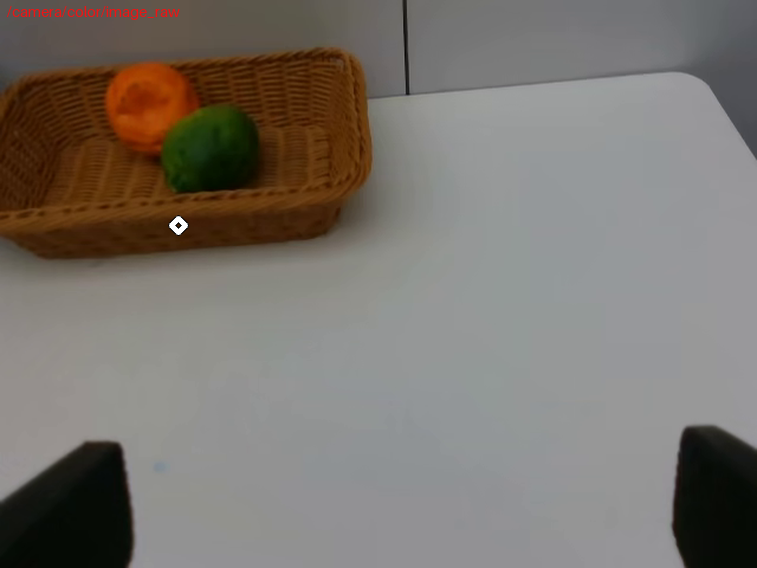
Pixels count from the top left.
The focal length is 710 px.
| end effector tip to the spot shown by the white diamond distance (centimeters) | 41.8 |
